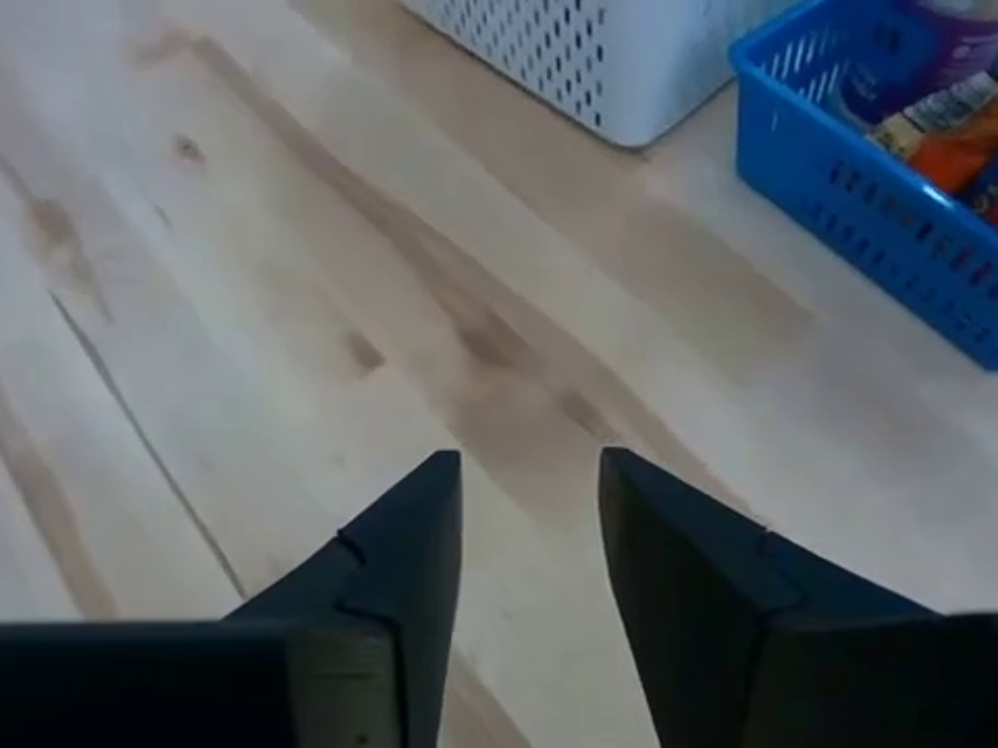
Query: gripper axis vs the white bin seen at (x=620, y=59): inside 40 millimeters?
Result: No
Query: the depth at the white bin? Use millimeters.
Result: Approximately 250 millimeters
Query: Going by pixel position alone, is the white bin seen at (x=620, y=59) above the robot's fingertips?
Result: Yes
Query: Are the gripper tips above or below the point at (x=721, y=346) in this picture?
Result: Below
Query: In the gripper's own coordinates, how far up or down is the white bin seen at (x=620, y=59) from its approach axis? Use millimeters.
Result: 76 millimeters up
